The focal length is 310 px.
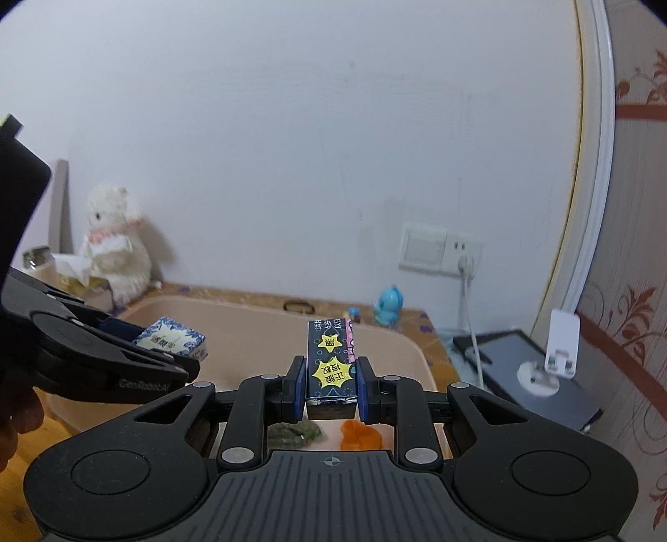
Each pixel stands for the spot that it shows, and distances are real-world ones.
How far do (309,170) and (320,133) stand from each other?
0.07 m

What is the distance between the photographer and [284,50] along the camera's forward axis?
44.0 cm

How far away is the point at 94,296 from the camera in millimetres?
429

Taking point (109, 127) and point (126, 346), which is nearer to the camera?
point (126, 346)

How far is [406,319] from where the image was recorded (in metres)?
0.60

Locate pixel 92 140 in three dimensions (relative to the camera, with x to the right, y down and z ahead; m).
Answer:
(-0.540, -0.343, 0.479)

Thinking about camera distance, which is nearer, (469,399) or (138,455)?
(138,455)

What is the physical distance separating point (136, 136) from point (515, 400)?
0.88 meters

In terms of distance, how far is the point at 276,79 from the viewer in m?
0.47

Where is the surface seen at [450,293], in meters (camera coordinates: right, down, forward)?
(0.253, 0.002, 0.644)

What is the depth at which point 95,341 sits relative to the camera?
109 millimetres

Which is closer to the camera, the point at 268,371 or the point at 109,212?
the point at 268,371

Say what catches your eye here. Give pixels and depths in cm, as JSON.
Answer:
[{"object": "dark star-printed box", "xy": [331, 360], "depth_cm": 12.7}]

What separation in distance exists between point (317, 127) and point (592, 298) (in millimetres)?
703

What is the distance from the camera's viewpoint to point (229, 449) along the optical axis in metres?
0.06

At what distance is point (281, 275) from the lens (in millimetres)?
625

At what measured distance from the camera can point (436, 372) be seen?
0.45 metres

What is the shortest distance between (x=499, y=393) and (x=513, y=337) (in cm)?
20.1
